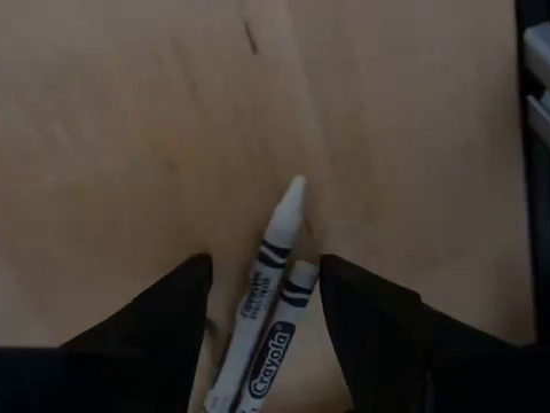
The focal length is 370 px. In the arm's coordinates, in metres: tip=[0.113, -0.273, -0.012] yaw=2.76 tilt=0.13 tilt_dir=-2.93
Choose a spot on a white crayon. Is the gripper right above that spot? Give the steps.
White crayon: at (281, 233)
Spot straight below the gripper: (268, 274)
Offset right in the image: about 0.003 m
Offset up in the image: about 0.013 m
Image right, in the arm's axes = (cos(yaw), sin(yaw)) = (cos(2.76), sin(2.76)) = (-0.928, 0.372)
Image up, in the arm's axes = (-sin(yaw), cos(yaw)) = (-0.372, -0.928)
Move = offset right * image right + offset up * image up = 0.003 * (-0.928, 0.372) + 0.013 * (-0.372, -0.928) = (-0.008, -0.011) m
Target = tip + move = (0.113, -0.273) + (-0.008, -0.011) = (0.105, -0.284) m
Length of the move = sqrt((-0.008)^2 + (-0.011)^2) = 0.014 m
Lined up (within 0.02 m)? 0.014 < 0.02, so yes
